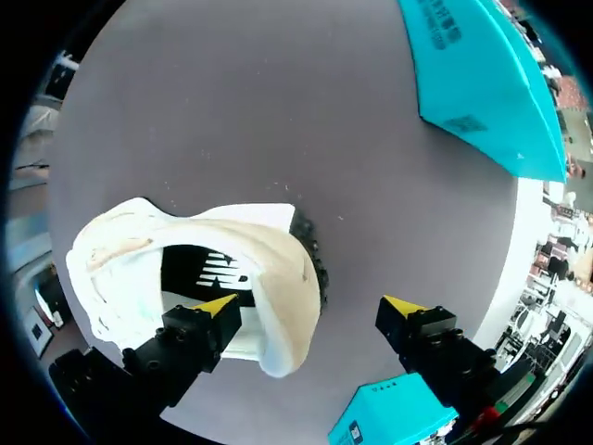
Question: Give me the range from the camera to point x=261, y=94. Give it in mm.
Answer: 144 mm

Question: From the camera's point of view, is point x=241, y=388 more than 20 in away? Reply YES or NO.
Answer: NO

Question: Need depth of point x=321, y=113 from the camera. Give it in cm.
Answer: 15.6 cm

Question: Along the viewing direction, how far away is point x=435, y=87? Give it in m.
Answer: 0.132 m

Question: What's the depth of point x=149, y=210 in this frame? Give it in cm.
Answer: 13.3 cm

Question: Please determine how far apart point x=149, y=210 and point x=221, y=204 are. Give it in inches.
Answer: 2.9 in

